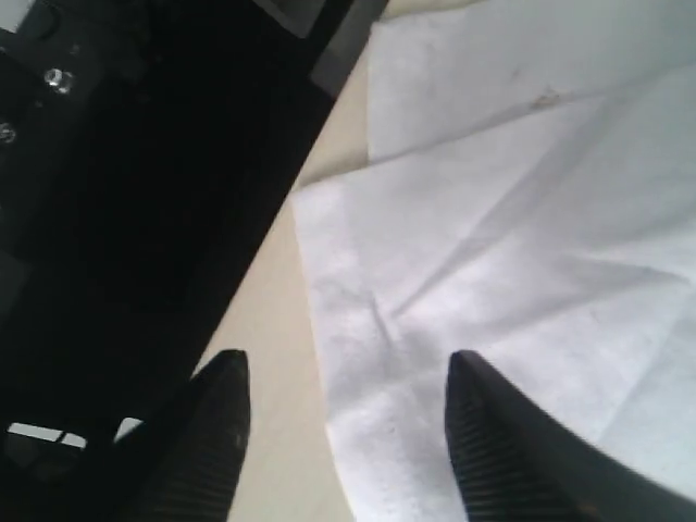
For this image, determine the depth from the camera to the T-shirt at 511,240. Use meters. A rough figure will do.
It's roughly 0.16 m from the lens.
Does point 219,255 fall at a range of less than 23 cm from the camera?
no
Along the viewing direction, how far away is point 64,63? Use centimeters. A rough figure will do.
Close to 19 cm.
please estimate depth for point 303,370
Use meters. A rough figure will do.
About 0.17 m from the camera.
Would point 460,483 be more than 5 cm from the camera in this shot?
yes
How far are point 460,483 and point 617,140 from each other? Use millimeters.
Straight line: 111 mm.
